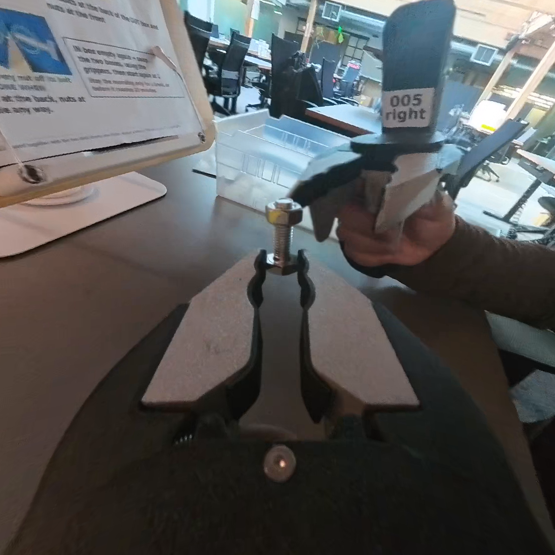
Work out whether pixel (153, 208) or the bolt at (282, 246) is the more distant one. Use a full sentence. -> In terms of distance to the camera, between pixel (153, 208) and the bolt at (282, 246) the larger belongs to pixel (153, 208).
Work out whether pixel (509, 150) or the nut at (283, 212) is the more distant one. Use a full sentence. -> In terms of distance to the camera, between pixel (509, 150) and the nut at (283, 212) the larger belongs to pixel (509, 150).
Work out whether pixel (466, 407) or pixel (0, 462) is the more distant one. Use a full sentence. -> In terms of distance to the camera, between pixel (466, 407) and pixel (0, 462) the larger belongs to pixel (0, 462).
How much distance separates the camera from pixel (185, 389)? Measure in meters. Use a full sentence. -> Pixel (185, 389) appears at a camera distance of 0.067 m.
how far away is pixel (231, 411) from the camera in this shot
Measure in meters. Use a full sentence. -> Seen from the camera, pixel (231, 411) lies at a depth of 0.072 m.
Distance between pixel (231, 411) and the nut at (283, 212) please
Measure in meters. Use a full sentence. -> The 3D distance between pixel (231, 411) and the nut at (283, 212) comes to 0.085 m.
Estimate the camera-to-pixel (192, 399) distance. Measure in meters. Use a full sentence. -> From the lens, pixel (192, 399) is about 0.065 m away.
